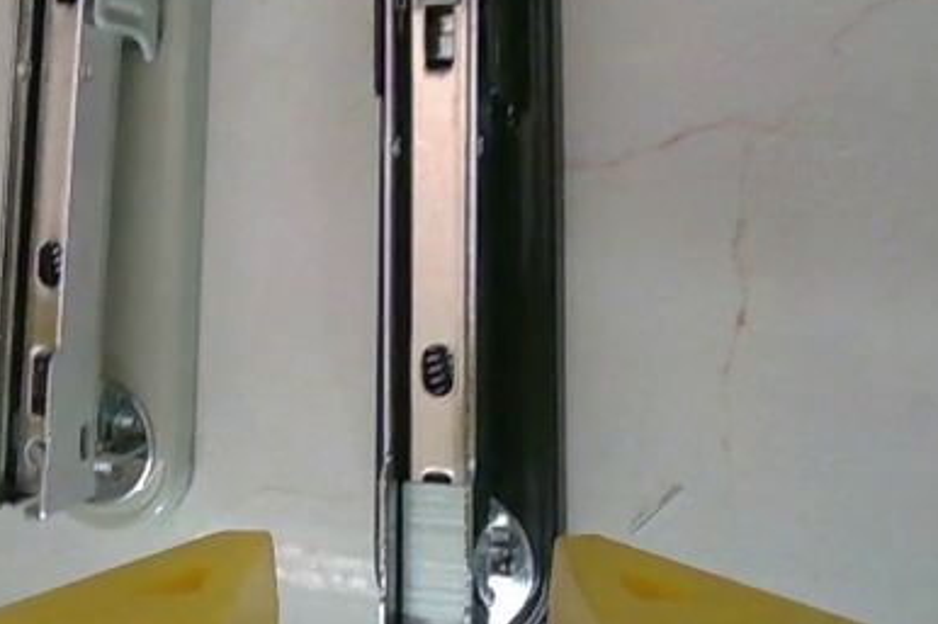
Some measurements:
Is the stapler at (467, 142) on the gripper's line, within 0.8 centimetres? no
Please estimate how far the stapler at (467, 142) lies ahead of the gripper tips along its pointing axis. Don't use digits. eight centimetres
